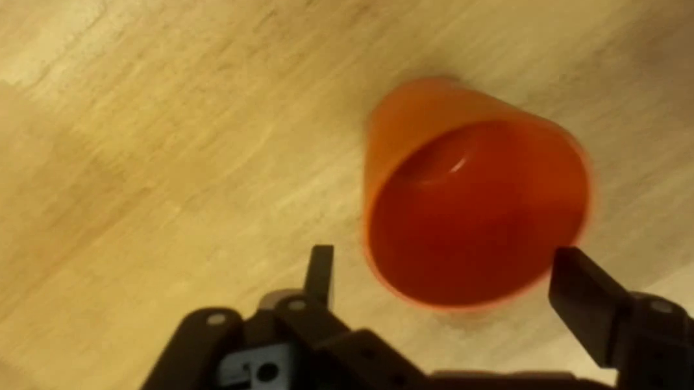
Query: what depth is point (189, 120) at
In cm, please. Tell me briefly.
Result: Estimated at 22.0 centimeters.
Query: What distance is point (280, 148) from the camera at in cm? Tell me briefly.
Result: That's 22.9 centimeters.
Query: In three-dimensional space, how far apart are the orange cup at (474, 203) and point (218, 139) in cm? Tell me briefly.
Result: They're about 12.1 centimeters apart.
Query: distance from camera to the orange cup at (474, 203) in cm? Tell me briefly.
Result: I'd say 20.4 centimeters.
Query: Work out how far point (218, 139) is from the camera's viewpoint. In cm, please. Tell me briefly.
Result: About 22.5 centimeters.
Query: depth from camera for point (417, 62)
In cm, please. Tell me briefly.
Result: I'd estimate 21.3 centimeters.
Query: So how far away from us is point (654, 231) in this picture in cm? Tell me briefly.
Result: Around 26.4 centimeters.
Query: Where along the depth axis is point (271, 85), counting from the camera in cm? Tell me briefly.
Result: Roughly 21.5 centimeters from the viewpoint.
